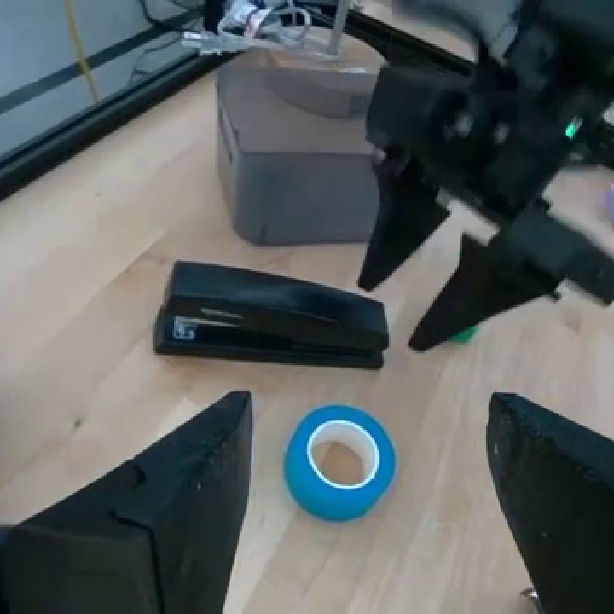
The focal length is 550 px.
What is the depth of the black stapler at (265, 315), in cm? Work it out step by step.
True span ≈ 14.4 cm
Endpoints: (163, 307), (385, 325)
Span in pixels = √((385 - 163)² + (325 - 307)²) = 223 px
Distance = focal length × true span / span in pixels = 550 × 14.4 / 223 = 35.5 cm
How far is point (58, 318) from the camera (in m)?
0.36
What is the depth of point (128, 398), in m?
0.33
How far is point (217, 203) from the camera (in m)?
0.46
